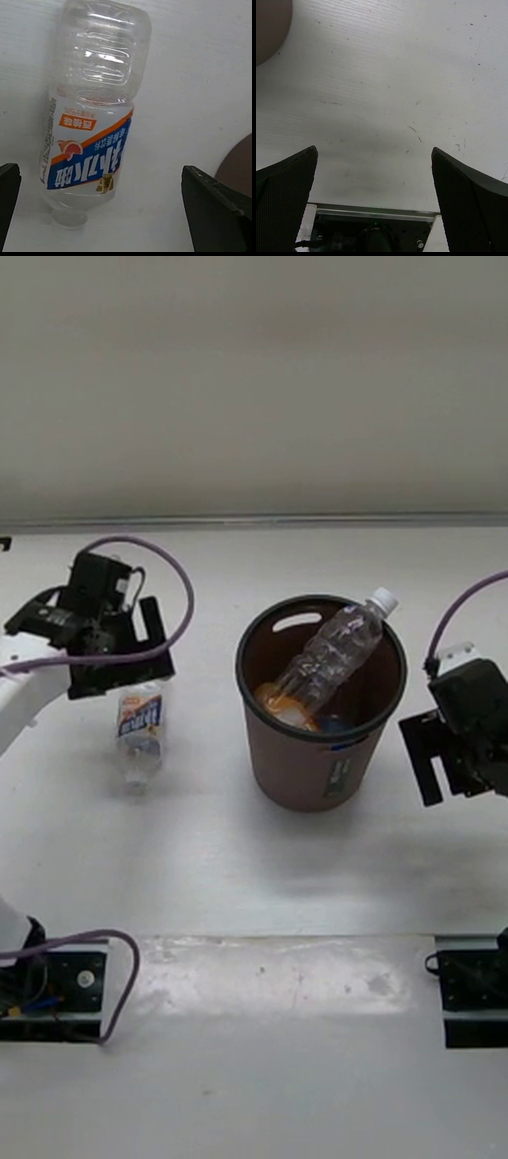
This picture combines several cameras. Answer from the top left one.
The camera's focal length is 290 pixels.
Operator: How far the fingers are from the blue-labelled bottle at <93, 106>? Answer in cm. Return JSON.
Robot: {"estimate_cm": 6.7}
